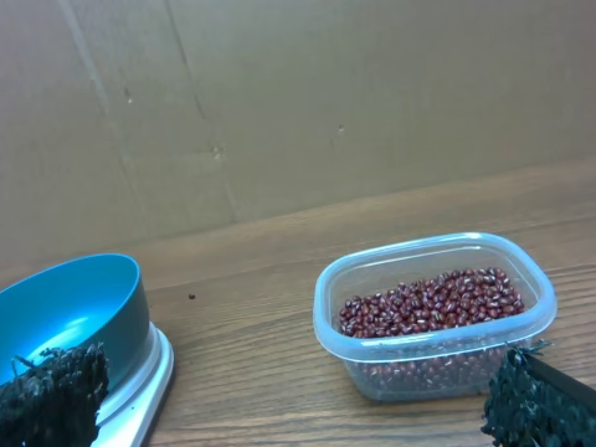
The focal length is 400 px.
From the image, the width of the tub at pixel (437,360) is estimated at 15.3 cm.
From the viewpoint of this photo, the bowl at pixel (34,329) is 37.4 cm away.
